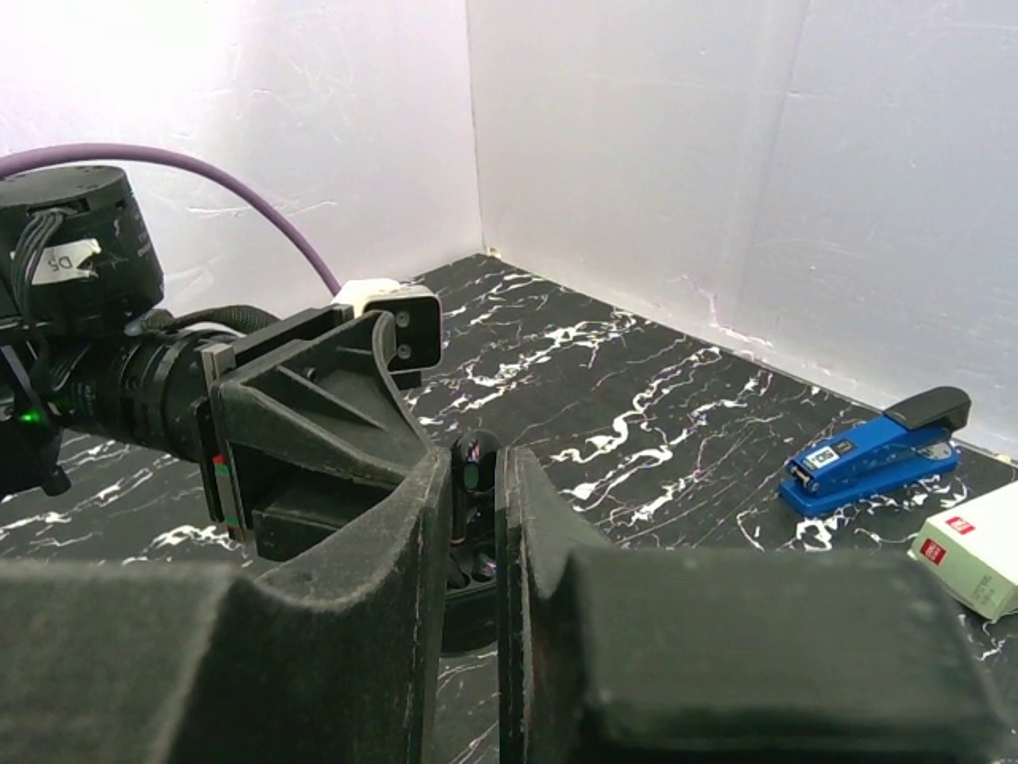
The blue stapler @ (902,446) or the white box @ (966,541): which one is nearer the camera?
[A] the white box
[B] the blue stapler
A
